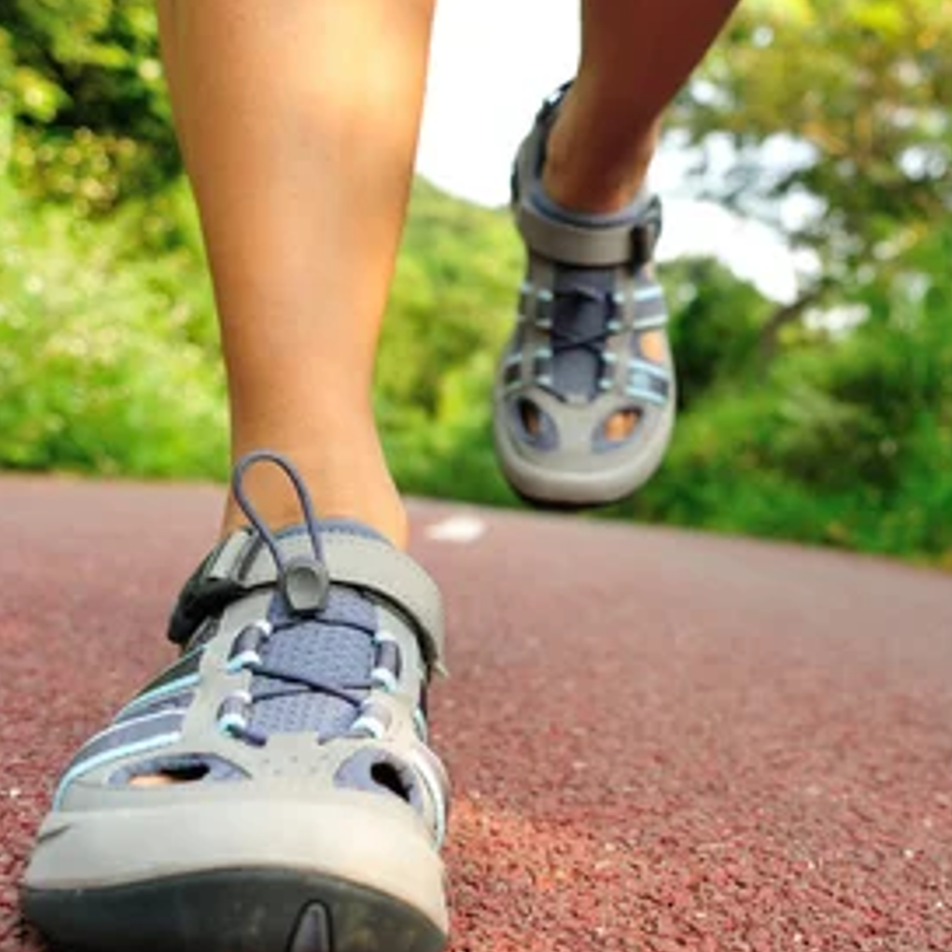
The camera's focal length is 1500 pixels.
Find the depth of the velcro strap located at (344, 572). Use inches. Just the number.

18.1

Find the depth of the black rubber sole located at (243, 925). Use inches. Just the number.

13.9

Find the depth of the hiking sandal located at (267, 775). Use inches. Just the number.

15.0

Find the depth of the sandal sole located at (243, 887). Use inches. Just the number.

13.8

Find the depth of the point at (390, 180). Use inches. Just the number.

19.8

